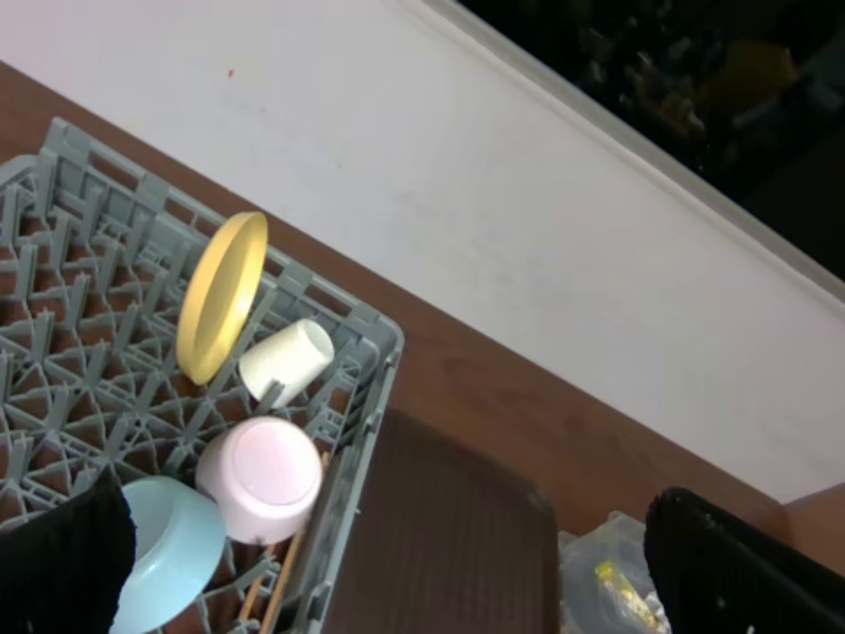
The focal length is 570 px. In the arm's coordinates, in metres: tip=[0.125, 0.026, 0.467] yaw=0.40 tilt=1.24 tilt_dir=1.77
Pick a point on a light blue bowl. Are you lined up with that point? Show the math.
Light blue bowl: pixel (178, 520)
Where the gripper would land, going straight down: below the picture
Gap right in the picture: about 0.033 m
Gap up in the picture: about 0.133 m
Picture right, in the arm's axes = (cos(yaw), sin(yaw)) = (cos(0.40), sin(0.40)) = (0.921, 0.389)
Picture up, in the arm's axes = (-sin(yaw), cos(yaw)) = (-0.389, 0.921)
Move = gap right * picture right + gap up * picture up = 0.033 * (0.921, 0.389) + 0.133 * (-0.389, 0.921) = (-0.021, 0.135) m
Target = tip + move = (0.125, 0.026) + (-0.021, 0.135) = (0.104, 0.161) m
Distance to move = sqrt((-0.021)^2 + 0.135^2) = 0.137 m
Lined up (within 0.02 m)? 0.137 >= 0.02, so no
